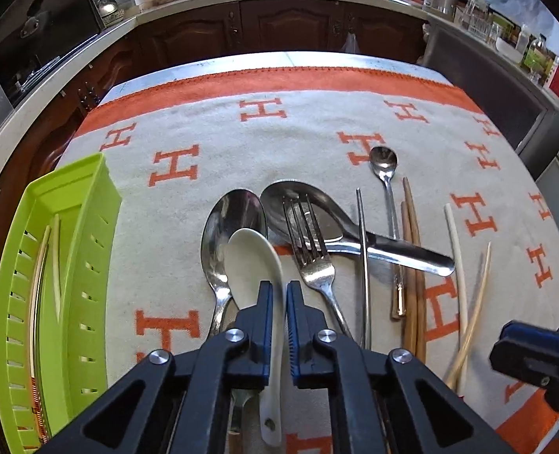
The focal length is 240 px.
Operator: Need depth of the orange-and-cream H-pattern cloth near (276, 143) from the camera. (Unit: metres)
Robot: roughly 0.205 m
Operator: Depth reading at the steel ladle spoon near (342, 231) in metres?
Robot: roughly 0.152 m
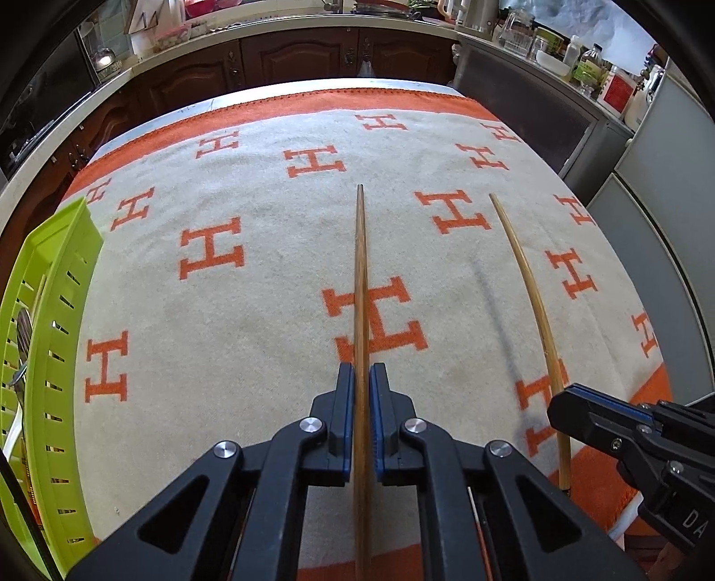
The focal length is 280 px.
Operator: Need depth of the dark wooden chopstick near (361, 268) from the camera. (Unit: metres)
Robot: roughly 0.155 m
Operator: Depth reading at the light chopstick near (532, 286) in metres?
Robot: roughly 0.131 m
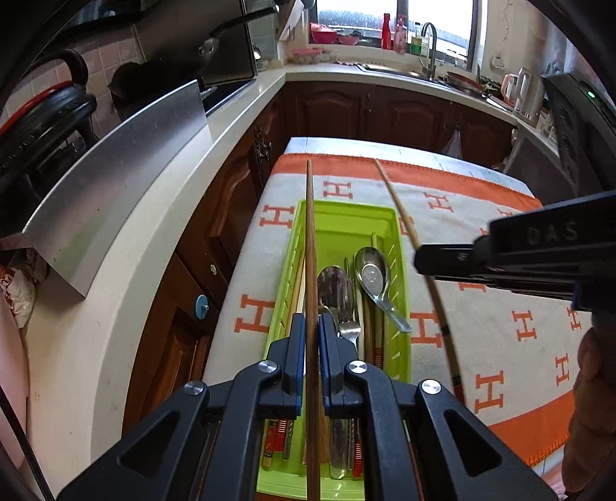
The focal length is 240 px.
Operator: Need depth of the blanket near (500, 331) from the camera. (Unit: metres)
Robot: roughly 0.212 m
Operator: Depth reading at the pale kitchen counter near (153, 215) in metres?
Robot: roughly 0.197 m
